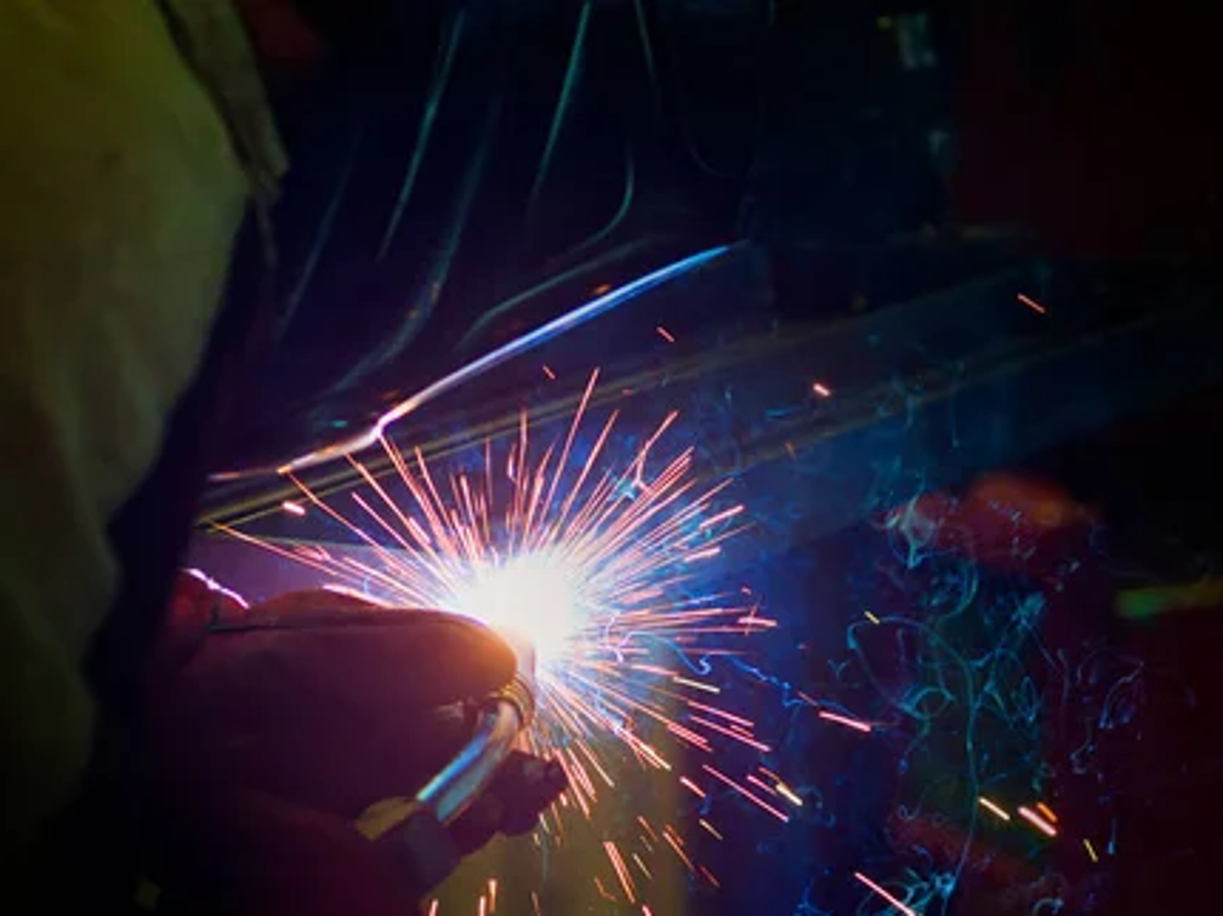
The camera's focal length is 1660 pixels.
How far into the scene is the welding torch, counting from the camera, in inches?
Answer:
30.4 inches or so.
